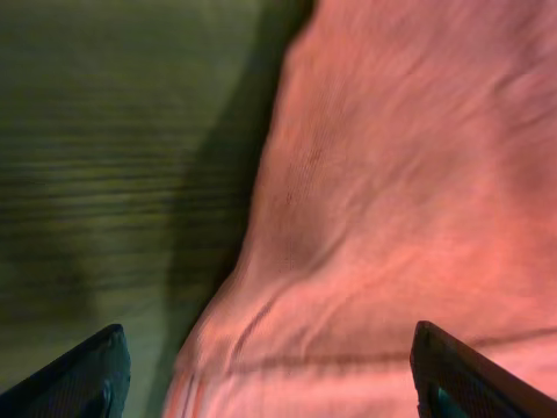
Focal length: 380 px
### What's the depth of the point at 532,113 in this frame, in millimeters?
approximately 142 millimeters

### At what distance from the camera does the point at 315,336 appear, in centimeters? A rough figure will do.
approximately 13 centimeters

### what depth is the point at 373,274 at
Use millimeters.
approximately 132 millimeters

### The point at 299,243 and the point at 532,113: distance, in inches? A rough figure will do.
approximately 4 inches

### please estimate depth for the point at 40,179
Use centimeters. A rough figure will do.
approximately 10 centimeters

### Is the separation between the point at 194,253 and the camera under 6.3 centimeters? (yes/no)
no

